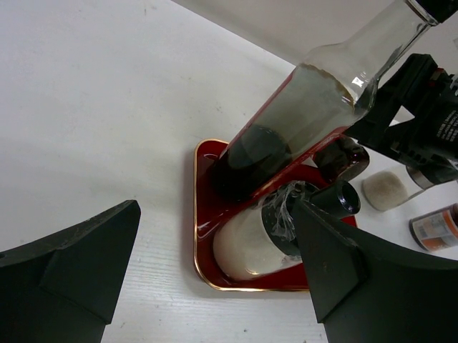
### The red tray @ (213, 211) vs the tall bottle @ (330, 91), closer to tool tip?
the tall bottle

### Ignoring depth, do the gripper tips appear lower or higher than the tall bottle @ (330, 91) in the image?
lower

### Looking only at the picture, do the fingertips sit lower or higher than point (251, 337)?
higher

